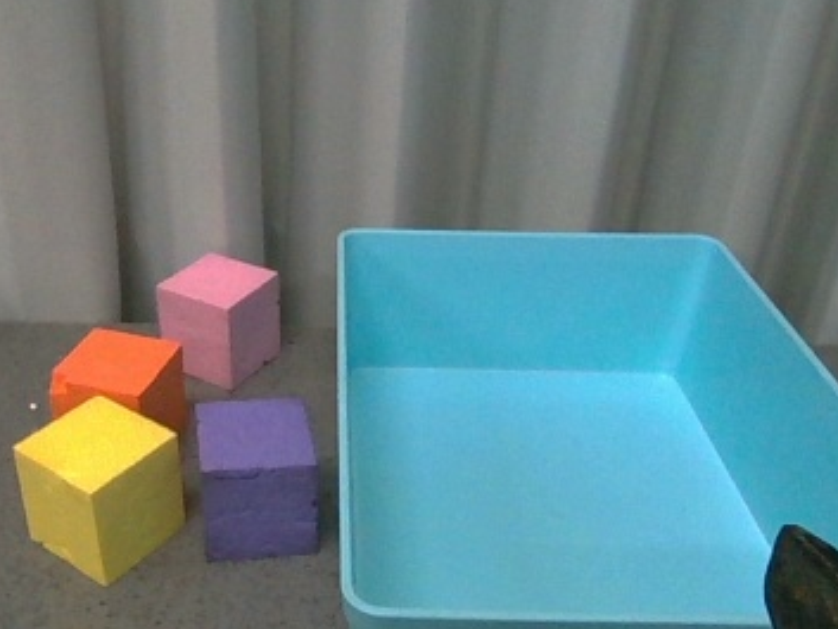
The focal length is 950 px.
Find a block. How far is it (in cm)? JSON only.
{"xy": [103, 492], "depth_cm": 44.8}
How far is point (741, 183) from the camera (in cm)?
66.3
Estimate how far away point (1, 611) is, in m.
0.460
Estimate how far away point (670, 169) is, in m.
0.700
